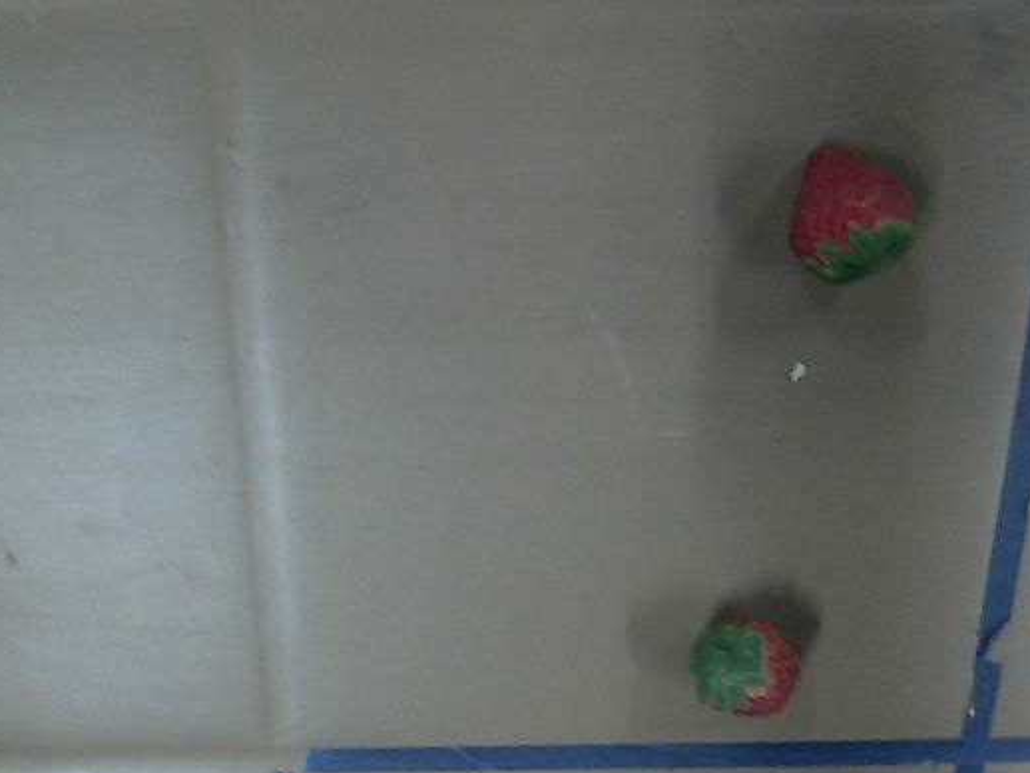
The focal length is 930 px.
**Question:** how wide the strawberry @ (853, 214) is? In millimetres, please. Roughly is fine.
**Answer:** 31 millimetres

